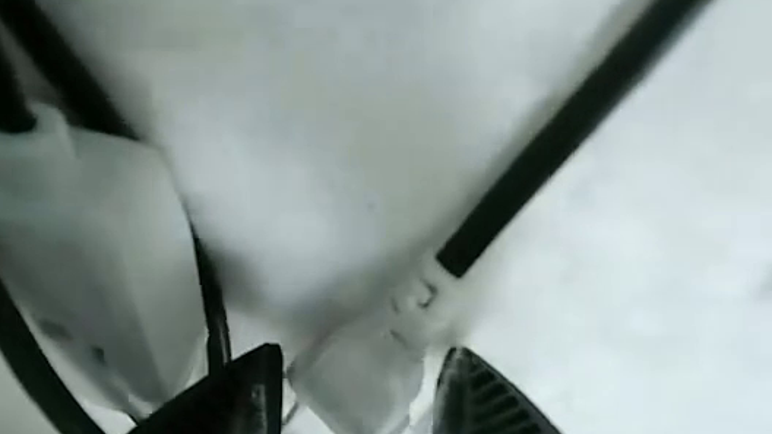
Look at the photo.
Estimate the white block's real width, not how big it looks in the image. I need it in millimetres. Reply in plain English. Side to side, the width of the white block is about 27 millimeters.
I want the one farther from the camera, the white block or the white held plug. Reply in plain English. Between the white block and the white held plug, the object deeper in the scene is the white held plug.
